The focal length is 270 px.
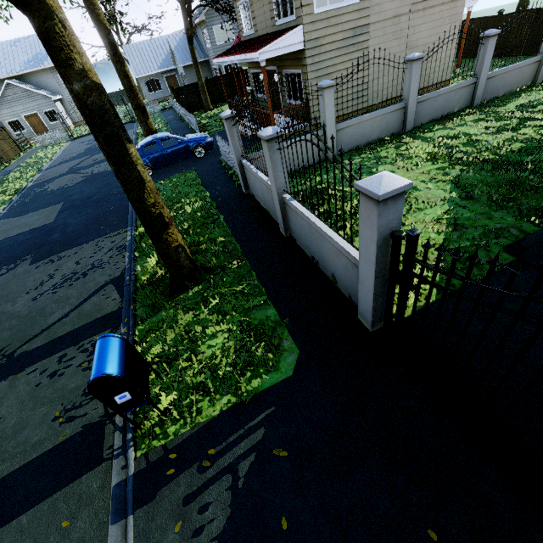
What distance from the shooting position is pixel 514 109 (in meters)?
10.0

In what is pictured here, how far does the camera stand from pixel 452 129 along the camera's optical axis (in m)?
9.73

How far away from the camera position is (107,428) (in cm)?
425

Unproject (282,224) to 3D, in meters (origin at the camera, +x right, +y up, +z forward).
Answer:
(0.27, 1.18, 6.80)

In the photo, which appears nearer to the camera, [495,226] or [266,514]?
[266,514]

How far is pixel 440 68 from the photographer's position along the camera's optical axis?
43.8ft

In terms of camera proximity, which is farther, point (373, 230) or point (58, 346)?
point (58, 346)

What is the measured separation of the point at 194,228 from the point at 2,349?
5246 millimetres

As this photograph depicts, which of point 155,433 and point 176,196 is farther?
point 176,196

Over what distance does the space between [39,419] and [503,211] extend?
9711 millimetres

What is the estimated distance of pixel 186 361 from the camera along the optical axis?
471cm

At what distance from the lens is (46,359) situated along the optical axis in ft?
18.3

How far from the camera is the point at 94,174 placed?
1609 centimetres

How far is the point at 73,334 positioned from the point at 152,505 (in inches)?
165

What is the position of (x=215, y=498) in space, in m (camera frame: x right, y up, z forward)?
(-0.66, -2.71, 3.24)

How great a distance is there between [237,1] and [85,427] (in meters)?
20.0

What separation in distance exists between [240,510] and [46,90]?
4652 cm

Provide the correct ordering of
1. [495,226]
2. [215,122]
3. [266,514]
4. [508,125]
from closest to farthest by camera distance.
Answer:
1. [266,514]
2. [495,226]
3. [508,125]
4. [215,122]

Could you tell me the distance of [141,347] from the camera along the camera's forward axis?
5.27 meters

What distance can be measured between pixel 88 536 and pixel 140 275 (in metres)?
5.10

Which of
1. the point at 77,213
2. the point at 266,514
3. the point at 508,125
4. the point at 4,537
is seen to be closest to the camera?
the point at 266,514

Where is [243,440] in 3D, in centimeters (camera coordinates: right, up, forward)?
(-38, -226, 362)

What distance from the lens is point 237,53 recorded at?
12.3 m
